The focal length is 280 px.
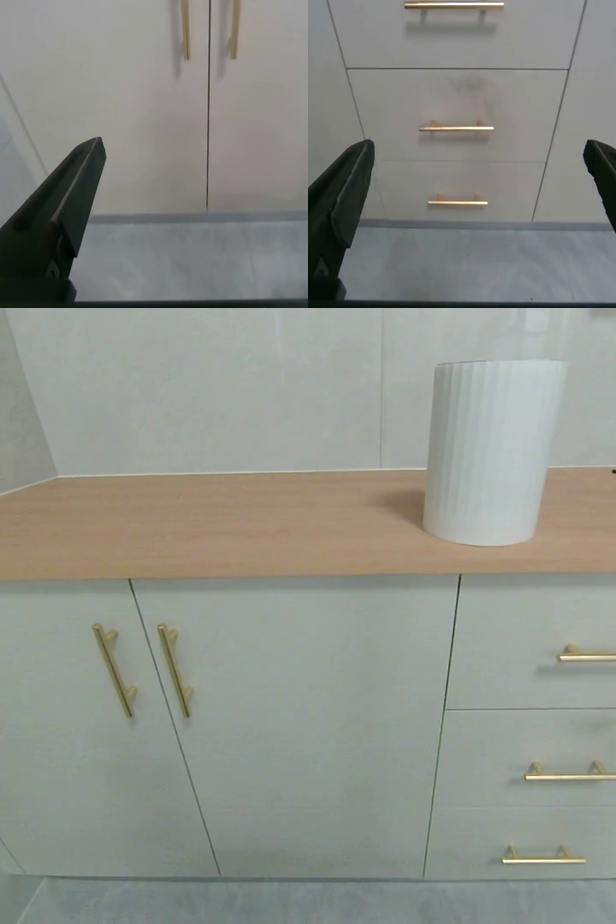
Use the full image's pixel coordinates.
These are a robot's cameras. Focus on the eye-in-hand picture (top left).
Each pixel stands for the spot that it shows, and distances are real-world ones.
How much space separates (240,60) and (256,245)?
22.87 inches

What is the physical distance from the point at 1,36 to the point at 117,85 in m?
0.21

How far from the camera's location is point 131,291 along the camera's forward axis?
30.29 inches

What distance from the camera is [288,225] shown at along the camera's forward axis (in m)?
0.85

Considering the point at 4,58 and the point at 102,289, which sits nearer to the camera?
the point at 4,58

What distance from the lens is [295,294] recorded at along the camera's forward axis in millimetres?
702

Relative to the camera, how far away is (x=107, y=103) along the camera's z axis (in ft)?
1.91

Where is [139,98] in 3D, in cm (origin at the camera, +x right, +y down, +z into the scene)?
(-2.9, -11.1, 56.9)

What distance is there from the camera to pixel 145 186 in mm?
738

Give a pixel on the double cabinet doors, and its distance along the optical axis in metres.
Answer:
(209, 102), 0.561 metres

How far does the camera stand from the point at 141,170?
70.2 cm

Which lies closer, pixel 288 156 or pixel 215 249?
pixel 288 156

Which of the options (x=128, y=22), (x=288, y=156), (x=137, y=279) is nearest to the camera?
(x=128, y=22)

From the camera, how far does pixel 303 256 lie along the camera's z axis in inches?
30.52

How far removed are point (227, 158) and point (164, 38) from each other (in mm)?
318

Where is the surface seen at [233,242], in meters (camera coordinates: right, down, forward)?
(0.247, 0.277, 0.840)

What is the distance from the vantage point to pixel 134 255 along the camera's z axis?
2.792 feet

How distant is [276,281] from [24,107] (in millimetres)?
767
